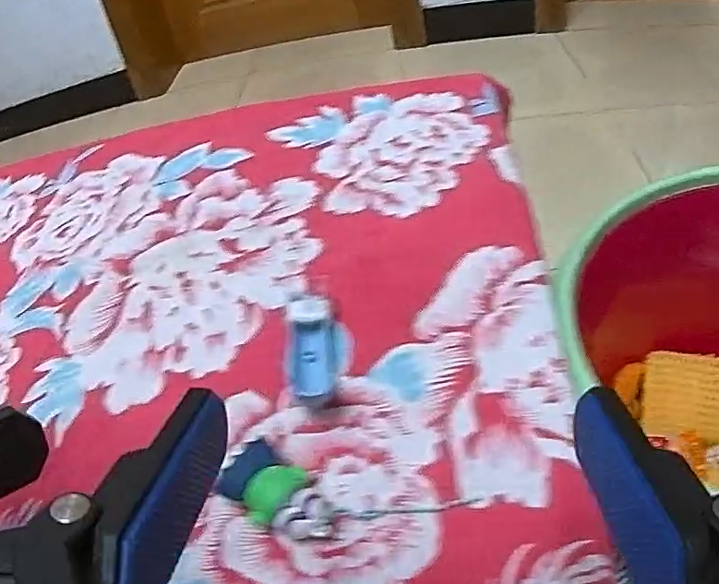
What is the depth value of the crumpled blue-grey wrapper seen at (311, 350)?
It's 26.3 cm away.

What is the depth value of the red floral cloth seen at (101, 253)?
It's 34.7 cm away.

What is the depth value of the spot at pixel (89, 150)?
It's 45.2 cm away.

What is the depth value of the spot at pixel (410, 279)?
It's 28.5 cm away.

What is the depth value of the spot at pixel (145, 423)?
It's 25.4 cm away.

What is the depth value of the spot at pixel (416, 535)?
It's 19.9 cm away.

